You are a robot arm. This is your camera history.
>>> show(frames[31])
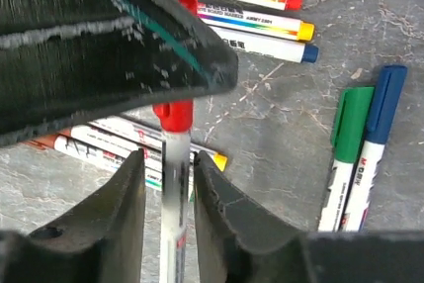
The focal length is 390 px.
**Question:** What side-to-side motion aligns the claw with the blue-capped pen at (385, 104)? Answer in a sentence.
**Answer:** Lining my fingers up with the blue-capped pen at (385, 104) takes a sideways move of 0.110m right.

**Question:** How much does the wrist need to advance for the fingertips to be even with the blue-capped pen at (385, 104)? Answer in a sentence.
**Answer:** In the pointing direction, the distance still to close between the jaws and the blue-capped pen at (385, 104) is 0.048m.

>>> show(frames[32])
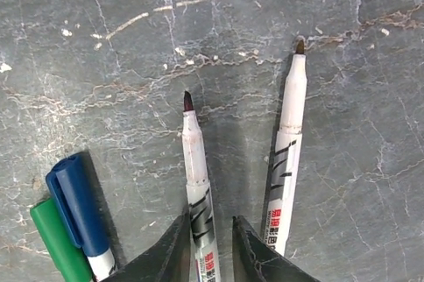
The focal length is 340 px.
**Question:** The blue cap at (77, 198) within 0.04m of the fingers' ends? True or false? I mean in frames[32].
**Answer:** False.

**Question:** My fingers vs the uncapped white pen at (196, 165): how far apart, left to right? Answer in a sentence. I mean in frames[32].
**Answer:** The side offset from the fingertips to the uncapped white pen at (196, 165) works out to 0.005m left.

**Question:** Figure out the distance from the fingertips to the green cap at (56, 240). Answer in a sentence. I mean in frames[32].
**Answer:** The distance separating the green cap at (56, 240) from the fingertips is 0.064m.

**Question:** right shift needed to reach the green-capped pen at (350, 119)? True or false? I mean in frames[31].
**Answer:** True.

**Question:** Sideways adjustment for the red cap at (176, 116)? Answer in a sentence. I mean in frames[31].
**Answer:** Seen from the wrist camera, the red cap at (176, 116) is offset from the fingertips by 0.003m right.

